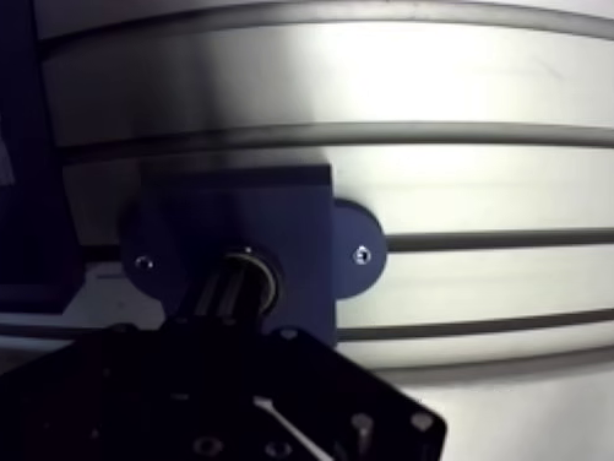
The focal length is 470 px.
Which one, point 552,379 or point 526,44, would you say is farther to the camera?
point 552,379

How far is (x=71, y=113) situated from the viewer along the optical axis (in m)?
0.18

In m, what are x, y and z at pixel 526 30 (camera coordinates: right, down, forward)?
(0.088, -0.081, 0.162)

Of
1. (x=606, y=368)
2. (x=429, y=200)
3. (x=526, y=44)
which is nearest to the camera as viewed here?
(x=526, y=44)

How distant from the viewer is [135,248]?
0.653 feet

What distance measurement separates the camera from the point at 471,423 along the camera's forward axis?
0.24 m

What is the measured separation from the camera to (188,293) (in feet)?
0.52

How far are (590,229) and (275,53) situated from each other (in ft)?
0.56

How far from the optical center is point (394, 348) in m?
0.23

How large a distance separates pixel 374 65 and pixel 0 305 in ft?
0.67

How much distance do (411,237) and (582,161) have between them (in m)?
0.09

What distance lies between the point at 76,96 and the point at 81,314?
0.12 meters

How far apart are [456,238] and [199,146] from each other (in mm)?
121

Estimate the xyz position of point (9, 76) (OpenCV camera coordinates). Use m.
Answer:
(-0.130, -0.068, 0.168)

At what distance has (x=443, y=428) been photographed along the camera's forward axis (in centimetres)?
9.3

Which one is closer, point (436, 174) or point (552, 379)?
point (436, 174)

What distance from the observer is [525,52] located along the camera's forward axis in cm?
16.6

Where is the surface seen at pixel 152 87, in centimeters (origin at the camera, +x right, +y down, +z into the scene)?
(-6.3, -5.8, 17.7)

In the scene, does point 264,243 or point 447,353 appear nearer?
point 264,243

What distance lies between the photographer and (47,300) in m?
0.19

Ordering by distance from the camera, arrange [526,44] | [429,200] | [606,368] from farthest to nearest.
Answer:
[606,368] > [429,200] > [526,44]

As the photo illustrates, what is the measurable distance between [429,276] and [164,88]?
0.467ft

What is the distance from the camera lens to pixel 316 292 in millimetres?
185
